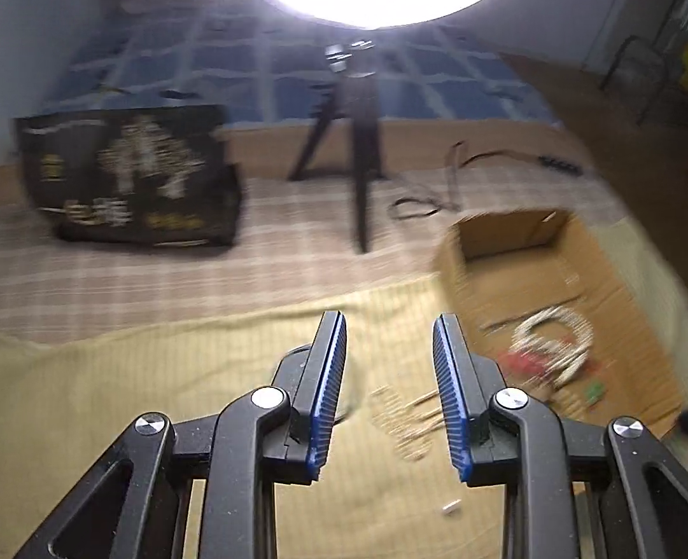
- depth check: the cardboard box at (615, 282) beyond the striped yellow bedspread at (130, 407)? (Y/N)
= Y
- depth check: the spot at pixel (158, 30) beyond the spot at pixel (520, 303)? (Y/N)
= Y
- depth check: the spot at pixel (490, 186) beyond the spot at pixel (499, 529)? (Y/N)
= Y
